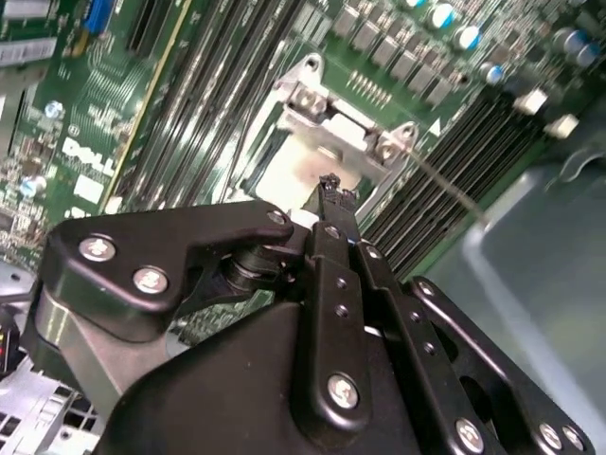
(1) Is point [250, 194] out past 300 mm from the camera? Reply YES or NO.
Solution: NO.
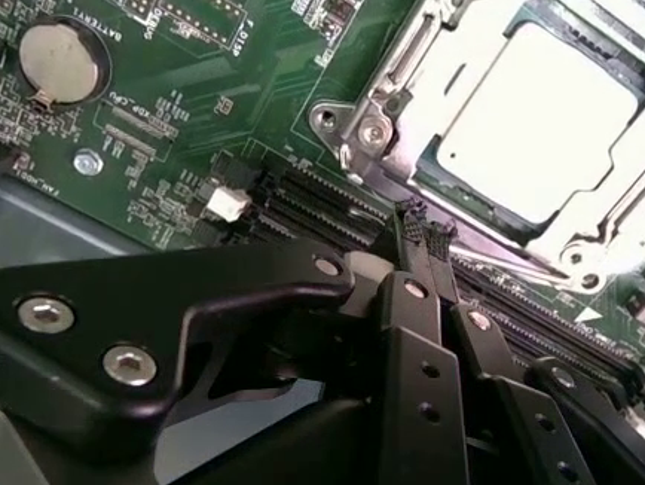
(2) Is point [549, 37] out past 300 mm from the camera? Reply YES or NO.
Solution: NO.
